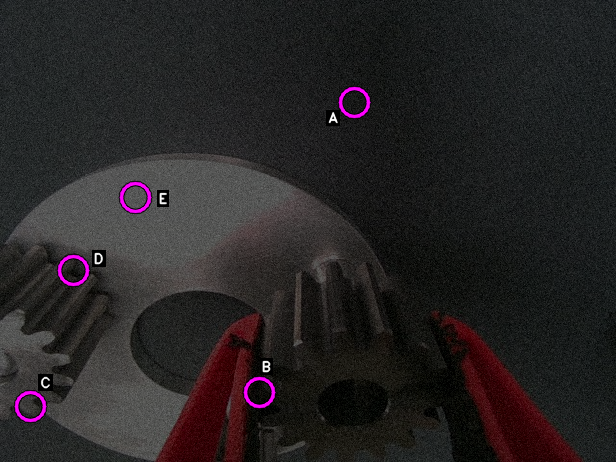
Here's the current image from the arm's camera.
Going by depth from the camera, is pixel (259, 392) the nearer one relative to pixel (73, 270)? yes
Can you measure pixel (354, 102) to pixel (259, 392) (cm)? 7.7
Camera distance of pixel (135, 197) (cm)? 10.4
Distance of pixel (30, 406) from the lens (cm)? 9.8
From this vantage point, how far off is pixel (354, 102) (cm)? 10.3
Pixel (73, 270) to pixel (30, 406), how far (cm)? 3.7
